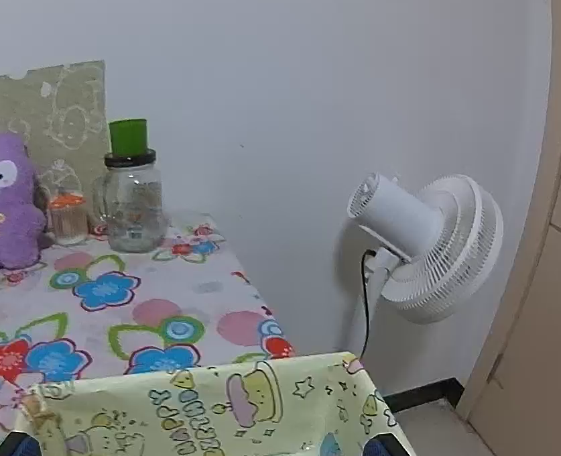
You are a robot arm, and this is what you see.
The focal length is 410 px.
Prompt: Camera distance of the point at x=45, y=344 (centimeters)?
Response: 36.0

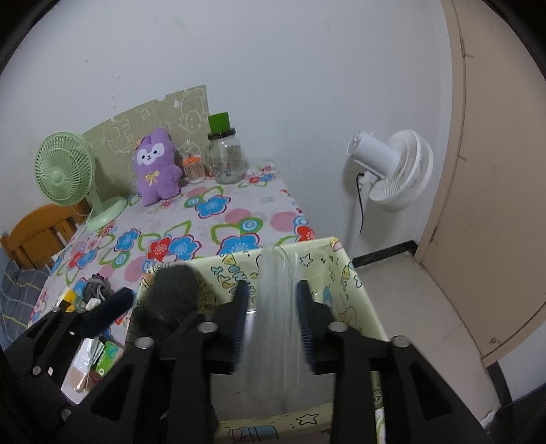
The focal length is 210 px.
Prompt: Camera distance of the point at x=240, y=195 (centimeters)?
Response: 48.7

